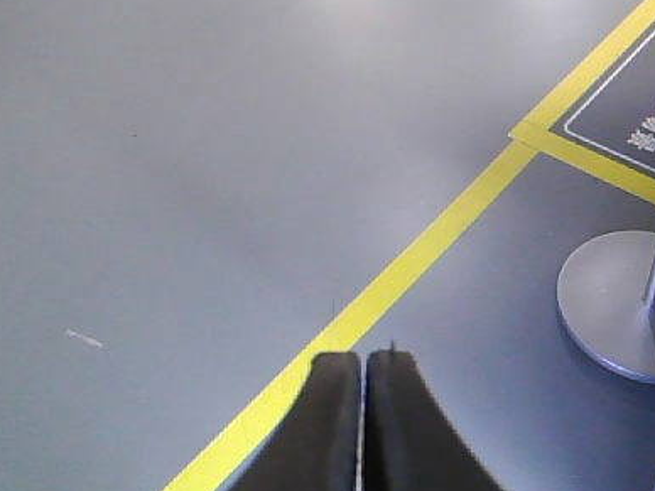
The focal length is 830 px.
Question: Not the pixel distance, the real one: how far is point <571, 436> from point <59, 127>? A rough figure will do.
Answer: I get 4 ft.

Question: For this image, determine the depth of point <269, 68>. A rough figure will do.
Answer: It's about 6 ft away.

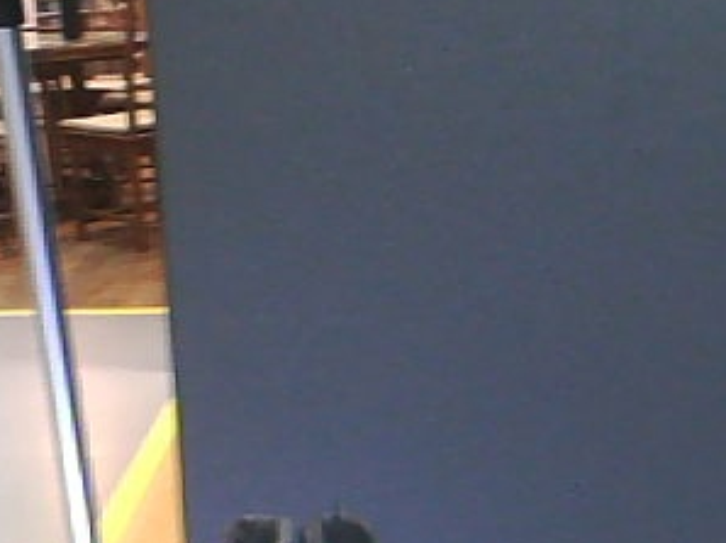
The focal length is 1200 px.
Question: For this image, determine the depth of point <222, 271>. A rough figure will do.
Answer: It's about 2 ft away.

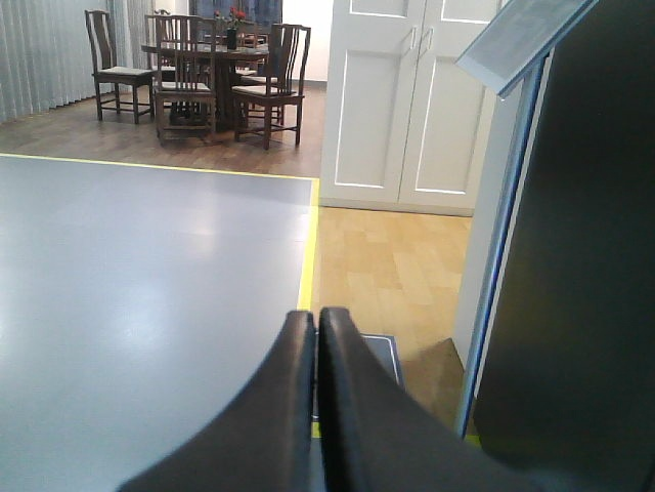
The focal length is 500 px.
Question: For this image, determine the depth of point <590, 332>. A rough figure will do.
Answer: It's about 3 ft away.

